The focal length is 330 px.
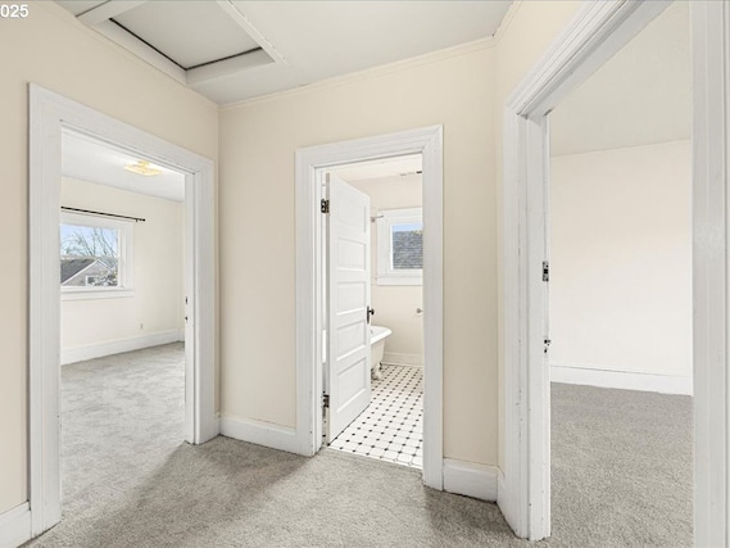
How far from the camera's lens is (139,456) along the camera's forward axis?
7.24 feet

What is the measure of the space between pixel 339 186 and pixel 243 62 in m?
0.95

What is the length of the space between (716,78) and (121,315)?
6.61m

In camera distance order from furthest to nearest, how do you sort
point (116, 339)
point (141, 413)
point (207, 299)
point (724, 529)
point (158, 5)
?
point (116, 339) > point (141, 413) > point (207, 299) > point (158, 5) > point (724, 529)

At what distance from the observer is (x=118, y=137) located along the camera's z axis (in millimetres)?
1870

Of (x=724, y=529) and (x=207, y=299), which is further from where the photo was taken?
(x=207, y=299)

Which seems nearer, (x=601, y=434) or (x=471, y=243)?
(x=471, y=243)

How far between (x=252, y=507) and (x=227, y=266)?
152 centimetres

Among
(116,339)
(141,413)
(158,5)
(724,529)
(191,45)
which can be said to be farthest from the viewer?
(116,339)

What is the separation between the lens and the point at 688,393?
10.0ft

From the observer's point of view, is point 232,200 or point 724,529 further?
point 232,200

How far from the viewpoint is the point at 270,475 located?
1.95m

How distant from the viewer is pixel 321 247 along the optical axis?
2.24m

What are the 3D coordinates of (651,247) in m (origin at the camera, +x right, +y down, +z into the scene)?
(2.97, -0.28, 3.24)

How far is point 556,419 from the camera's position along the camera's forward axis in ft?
8.52

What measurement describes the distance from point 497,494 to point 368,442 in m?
0.94

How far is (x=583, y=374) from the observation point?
3.43 m

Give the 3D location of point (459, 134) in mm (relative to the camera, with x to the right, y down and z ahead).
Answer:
(527, -769, 1770)

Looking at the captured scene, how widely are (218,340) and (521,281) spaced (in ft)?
6.94

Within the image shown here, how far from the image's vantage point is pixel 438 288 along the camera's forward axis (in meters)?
1.79

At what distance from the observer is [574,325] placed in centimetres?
351

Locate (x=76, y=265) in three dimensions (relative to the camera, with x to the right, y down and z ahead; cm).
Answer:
(-412, -13, 488)

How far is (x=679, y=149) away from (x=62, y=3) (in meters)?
4.82
